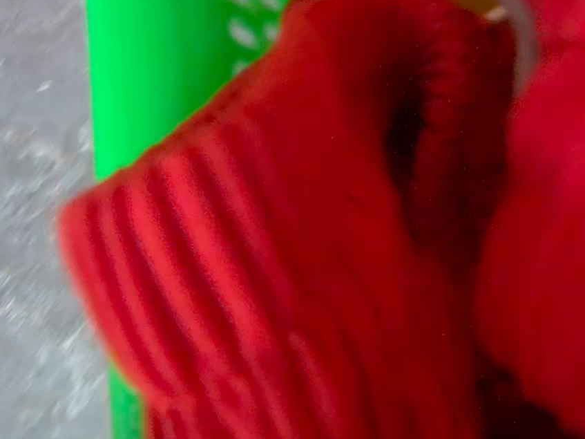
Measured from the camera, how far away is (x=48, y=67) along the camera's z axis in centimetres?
20.3

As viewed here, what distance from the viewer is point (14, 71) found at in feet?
0.69

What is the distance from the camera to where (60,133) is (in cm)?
20.0

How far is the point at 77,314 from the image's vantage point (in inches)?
7.72

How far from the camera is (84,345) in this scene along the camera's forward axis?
0.20m

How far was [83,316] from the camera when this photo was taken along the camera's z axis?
0.20 metres

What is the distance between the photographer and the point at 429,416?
67 mm

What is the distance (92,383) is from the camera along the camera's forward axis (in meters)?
0.19

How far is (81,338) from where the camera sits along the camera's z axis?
0.20 m
